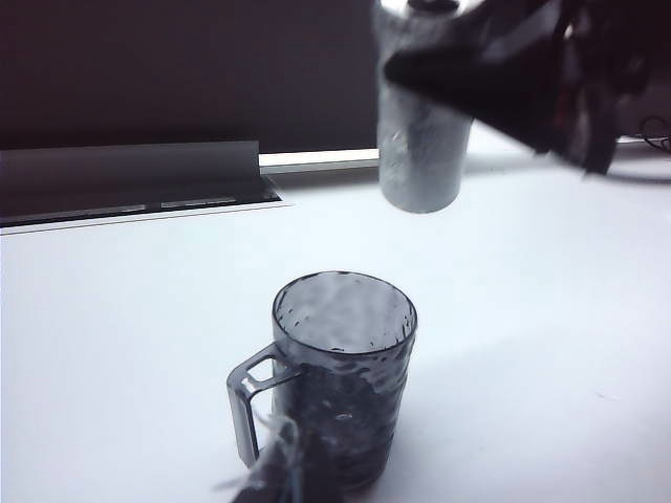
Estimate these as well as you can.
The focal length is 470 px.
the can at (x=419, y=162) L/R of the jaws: Right
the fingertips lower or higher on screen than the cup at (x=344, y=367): Lower
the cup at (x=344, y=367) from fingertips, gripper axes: Right 0.8 centimetres, down 7.3 centimetres, forward 10.1 centimetres
